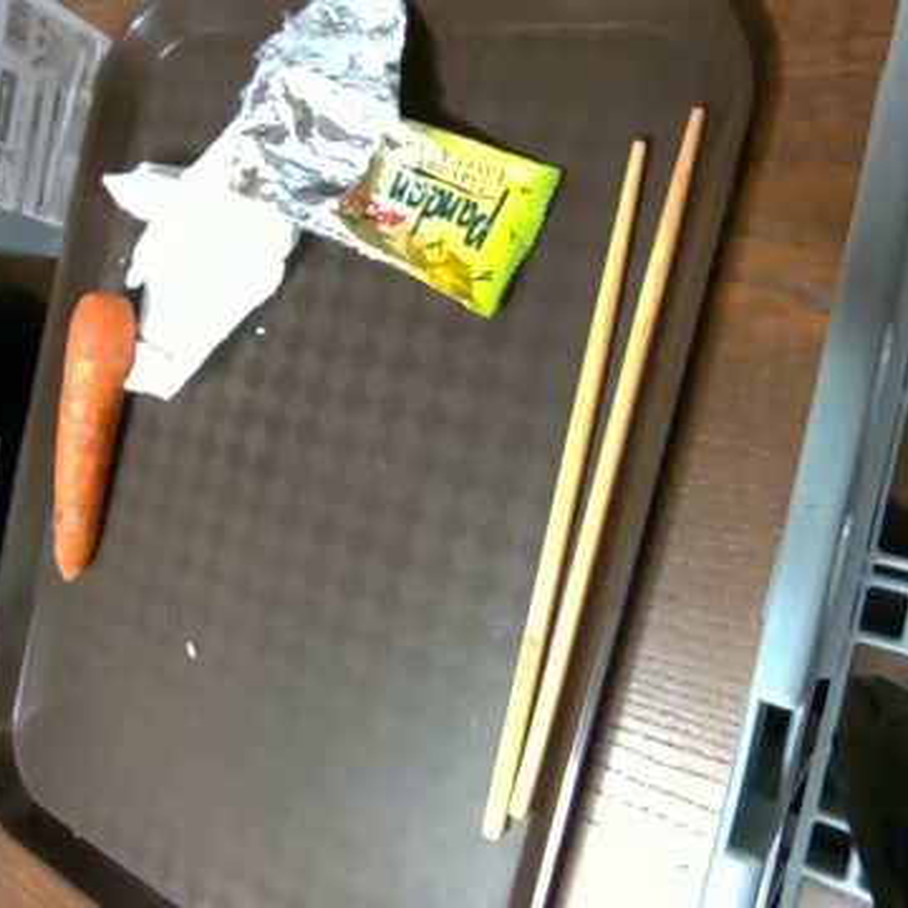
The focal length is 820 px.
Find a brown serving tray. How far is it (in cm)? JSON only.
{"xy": [250, 773], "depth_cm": 33.9}
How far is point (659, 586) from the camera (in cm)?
26.4
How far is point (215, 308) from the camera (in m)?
0.347
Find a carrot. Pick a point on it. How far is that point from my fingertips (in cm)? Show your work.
Where the fingertips would meet: at (416, 750), depth ≈ 9.5 cm
Carrot: at (99, 361), depth ≈ 36.6 cm
Forward = object depth - fingertip depth = 36.6 - 9.5 = 27.1 cm
Right of the fingertips ≈ -14.3 cm
Down from the fingertips ≈ -7.4 cm
Total distance = sqrt(forward^2 + right^2 + down^2) = sqrt(27.1^2 + (-14.3)^2 + (-7.4)^2) = 31.5 cm
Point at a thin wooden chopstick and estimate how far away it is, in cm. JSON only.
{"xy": [654, 291], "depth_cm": 26.2}
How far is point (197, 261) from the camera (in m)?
0.347
